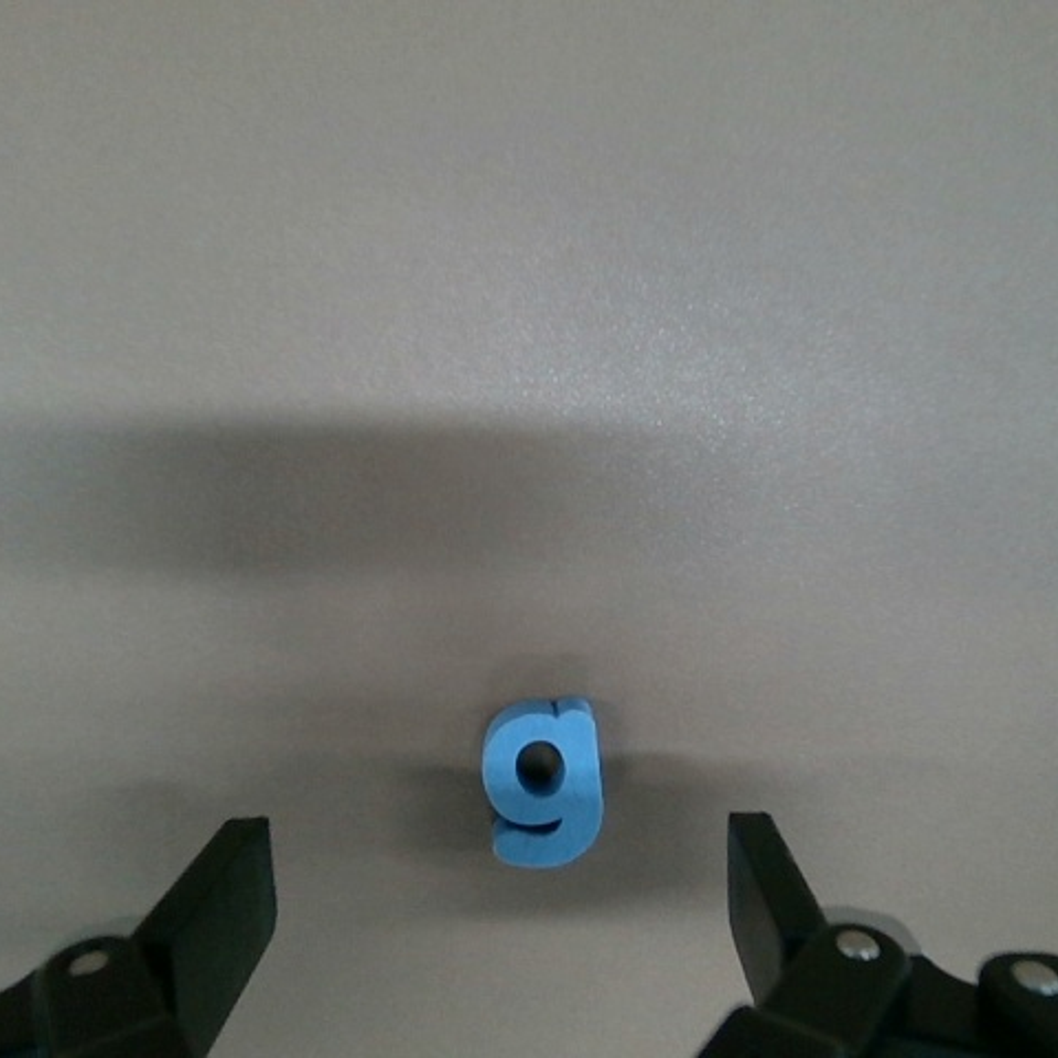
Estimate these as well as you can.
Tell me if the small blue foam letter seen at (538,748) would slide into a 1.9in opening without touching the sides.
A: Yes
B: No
A
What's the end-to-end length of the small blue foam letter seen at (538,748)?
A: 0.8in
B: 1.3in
B
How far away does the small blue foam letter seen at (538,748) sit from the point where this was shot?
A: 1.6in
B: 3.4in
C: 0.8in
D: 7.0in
D
